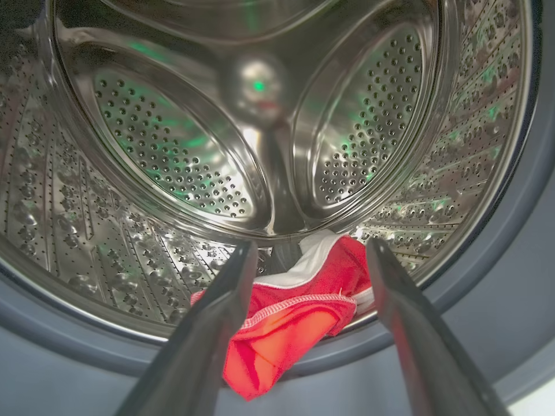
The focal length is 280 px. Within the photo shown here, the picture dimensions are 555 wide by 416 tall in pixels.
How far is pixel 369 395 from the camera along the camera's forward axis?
173 millimetres

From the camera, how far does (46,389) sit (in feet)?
0.56

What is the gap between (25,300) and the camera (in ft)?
0.64

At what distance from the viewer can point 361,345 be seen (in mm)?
200

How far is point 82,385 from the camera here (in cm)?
18.7

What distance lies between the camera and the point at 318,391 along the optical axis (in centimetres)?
19.4

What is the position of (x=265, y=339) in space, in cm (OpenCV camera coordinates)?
(-0.7, 8.2, 17.8)

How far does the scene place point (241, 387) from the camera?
177 mm

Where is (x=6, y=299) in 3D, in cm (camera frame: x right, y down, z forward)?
(-16.7, 5.6, 18.4)

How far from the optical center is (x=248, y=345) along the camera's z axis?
17.9cm

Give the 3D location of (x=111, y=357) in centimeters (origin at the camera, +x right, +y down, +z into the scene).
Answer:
(-11.7, 10.7, 21.1)

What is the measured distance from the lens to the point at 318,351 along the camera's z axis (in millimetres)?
213

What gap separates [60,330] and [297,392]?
167mm
